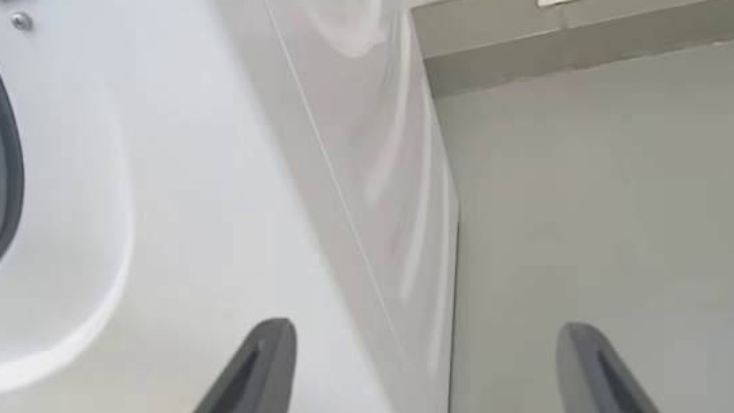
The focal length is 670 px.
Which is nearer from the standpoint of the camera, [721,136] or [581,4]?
[721,136]

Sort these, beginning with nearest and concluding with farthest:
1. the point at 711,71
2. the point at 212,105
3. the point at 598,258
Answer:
the point at 212,105, the point at 598,258, the point at 711,71

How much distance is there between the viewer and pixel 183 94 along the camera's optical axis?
291 mm

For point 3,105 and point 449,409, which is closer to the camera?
point 3,105

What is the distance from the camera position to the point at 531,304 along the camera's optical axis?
64.2 centimetres

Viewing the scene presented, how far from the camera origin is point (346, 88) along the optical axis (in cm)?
41.0

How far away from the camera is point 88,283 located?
1.282 ft

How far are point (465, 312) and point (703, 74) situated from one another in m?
0.525

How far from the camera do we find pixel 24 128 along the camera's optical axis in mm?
338

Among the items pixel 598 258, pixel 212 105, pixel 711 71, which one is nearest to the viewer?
pixel 212 105

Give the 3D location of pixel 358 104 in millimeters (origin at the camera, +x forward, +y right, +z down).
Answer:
(434, -5, -66)

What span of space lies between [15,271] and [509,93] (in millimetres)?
789

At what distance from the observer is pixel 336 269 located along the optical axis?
1.142 ft

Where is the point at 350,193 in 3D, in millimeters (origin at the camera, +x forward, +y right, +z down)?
(391, -9, -7)

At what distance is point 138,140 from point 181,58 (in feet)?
0.166

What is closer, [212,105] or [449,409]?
[212,105]

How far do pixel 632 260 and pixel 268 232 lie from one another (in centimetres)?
45.0

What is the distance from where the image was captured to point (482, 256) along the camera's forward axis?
0.720m

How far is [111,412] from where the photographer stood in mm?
447

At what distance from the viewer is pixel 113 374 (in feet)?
1.376

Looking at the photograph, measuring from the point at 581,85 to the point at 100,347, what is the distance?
2.618 feet

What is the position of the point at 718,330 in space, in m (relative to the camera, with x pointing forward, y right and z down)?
(0.546, 0.304, 0.107)

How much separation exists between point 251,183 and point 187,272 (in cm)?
7.5
